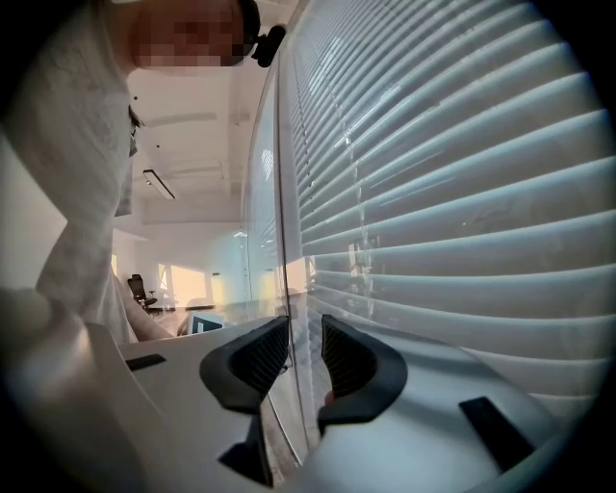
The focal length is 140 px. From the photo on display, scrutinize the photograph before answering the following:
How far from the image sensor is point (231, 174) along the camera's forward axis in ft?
10.786

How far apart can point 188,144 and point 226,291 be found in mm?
3819

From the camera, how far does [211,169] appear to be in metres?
2.911

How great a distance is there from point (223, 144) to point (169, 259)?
3.501 metres

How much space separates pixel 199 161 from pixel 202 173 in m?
0.481

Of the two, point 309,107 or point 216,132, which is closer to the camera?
point 309,107

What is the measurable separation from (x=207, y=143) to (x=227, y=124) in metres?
0.666

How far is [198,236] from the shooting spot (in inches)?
147.29

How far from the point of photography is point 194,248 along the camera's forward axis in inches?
144.23

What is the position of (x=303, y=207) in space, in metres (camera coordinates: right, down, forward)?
(-0.002, -0.057, 0.228)

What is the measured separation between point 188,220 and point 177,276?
1.670 meters

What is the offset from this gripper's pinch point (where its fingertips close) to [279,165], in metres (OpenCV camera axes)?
(-0.044, -0.211, 0.166)

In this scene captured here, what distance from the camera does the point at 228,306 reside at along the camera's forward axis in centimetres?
382.8

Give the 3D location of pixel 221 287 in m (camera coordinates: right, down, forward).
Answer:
(-2.457, 1.311, 3.875)

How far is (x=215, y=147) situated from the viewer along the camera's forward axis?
2280 millimetres

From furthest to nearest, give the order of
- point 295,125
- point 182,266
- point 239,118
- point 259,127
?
point 182,266
point 239,118
point 259,127
point 295,125

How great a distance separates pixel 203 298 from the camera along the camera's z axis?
361.7 centimetres

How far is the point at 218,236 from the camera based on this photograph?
4002 millimetres

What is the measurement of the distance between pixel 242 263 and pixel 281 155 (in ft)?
14.543

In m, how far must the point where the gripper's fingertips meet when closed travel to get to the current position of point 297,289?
0.130

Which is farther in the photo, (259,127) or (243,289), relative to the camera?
(243,289)

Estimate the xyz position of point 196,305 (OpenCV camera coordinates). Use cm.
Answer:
(-317.1, 183.8, 350.5)

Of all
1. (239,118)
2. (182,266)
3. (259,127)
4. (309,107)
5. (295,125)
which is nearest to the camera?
(309,107)

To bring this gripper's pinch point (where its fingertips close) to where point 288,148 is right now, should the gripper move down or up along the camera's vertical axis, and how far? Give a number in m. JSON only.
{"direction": "up", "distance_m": 0.245}

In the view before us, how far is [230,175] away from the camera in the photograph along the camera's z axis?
3.304 metres

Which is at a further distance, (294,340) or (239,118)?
(239,118)
